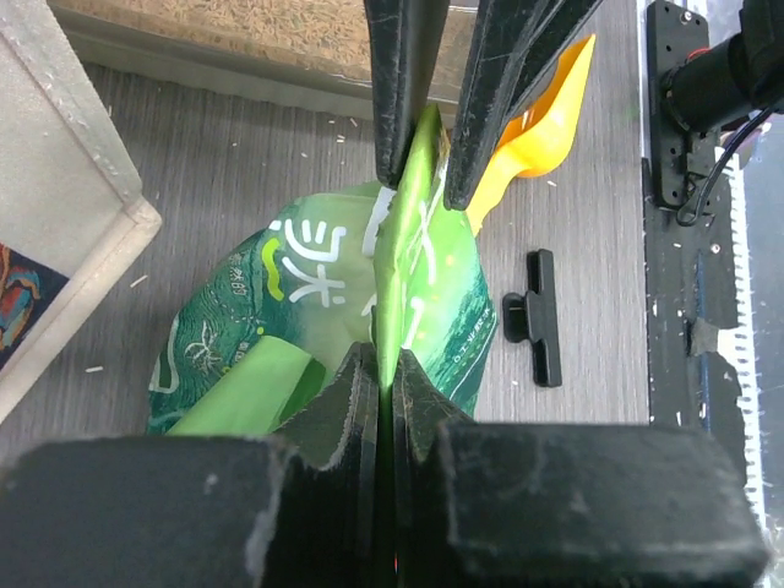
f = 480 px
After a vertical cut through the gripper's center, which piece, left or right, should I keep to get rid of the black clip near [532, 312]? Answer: left
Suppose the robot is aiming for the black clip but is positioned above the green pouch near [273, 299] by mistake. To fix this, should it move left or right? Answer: right
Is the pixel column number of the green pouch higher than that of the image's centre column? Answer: no
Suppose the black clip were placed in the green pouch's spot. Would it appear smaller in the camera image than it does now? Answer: no
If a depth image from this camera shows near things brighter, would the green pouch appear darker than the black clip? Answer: no
